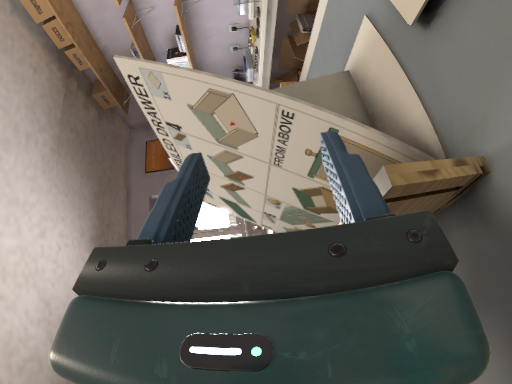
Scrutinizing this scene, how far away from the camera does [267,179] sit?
313 millimetres

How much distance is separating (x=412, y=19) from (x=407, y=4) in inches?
0.54

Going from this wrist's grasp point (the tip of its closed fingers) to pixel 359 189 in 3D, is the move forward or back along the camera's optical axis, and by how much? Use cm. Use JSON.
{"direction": "back", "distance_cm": 5.9}

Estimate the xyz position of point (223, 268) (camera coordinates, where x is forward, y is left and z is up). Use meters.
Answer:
(0.061, 0.008, -0.019)

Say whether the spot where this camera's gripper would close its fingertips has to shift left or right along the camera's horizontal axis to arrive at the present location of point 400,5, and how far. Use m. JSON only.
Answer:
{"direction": "right", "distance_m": 0.110}

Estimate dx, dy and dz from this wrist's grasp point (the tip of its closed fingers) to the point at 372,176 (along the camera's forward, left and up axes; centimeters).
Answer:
(6.0, -10.0, -0.8)

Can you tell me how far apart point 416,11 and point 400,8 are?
21 millimetres

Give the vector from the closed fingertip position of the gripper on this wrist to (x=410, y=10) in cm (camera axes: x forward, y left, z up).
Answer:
(-1.9, -11.2, 11.5)

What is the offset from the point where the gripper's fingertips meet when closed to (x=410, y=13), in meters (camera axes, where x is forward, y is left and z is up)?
(-0.017, -0.112, 0.113)

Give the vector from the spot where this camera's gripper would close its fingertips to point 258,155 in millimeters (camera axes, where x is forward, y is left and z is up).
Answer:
(114, 1, 17)

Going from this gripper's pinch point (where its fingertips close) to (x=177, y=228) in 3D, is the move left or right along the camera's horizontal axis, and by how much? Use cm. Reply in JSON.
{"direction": "left", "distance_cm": 3.8}

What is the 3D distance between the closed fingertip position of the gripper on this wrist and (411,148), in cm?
10.8

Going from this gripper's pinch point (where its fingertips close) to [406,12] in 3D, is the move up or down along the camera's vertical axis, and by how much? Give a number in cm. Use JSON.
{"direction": "up", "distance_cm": 11.6}

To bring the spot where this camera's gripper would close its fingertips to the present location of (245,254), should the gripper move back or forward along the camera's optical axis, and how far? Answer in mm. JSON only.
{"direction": "back", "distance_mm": 88}

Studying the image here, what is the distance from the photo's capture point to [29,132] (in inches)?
46.95

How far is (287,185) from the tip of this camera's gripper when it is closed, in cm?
15.8

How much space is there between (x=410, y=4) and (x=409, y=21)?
0.56 inches

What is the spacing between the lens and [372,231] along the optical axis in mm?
60

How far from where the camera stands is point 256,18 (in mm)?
1290

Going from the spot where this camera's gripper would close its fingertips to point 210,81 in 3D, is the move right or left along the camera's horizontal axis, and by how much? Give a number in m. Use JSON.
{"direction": "left", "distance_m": 0.039}
